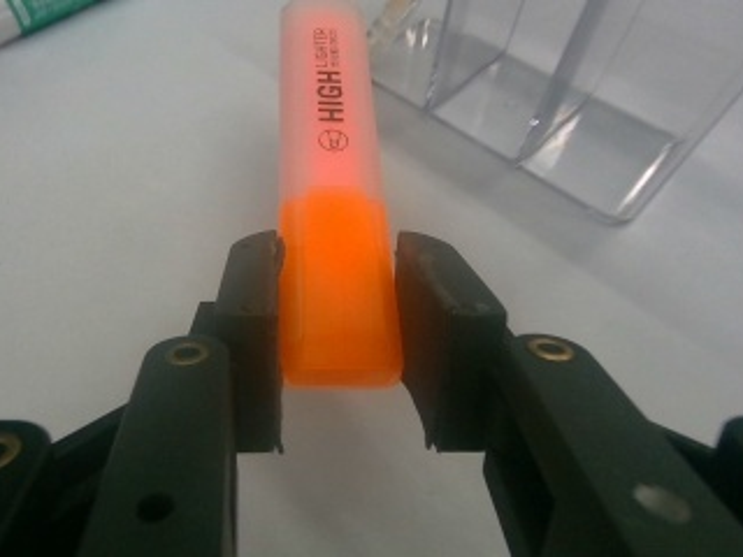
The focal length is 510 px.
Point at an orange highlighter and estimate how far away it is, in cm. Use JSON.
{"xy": [337, 305], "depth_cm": 9.6}
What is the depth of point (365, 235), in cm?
10.6
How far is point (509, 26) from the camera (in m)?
0.234
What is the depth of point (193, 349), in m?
0.075
